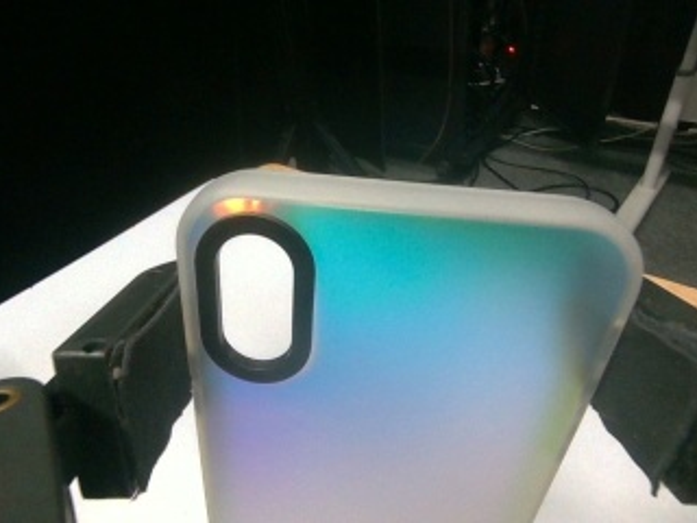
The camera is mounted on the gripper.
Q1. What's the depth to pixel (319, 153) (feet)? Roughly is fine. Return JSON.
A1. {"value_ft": 5}

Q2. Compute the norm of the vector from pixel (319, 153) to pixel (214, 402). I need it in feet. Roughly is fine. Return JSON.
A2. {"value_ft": 5}

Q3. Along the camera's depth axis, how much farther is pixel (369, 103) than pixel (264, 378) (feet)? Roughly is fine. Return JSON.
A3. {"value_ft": 5}

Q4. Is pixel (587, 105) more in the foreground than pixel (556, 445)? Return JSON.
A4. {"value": false}

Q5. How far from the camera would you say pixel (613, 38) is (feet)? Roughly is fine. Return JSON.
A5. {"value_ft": 5}

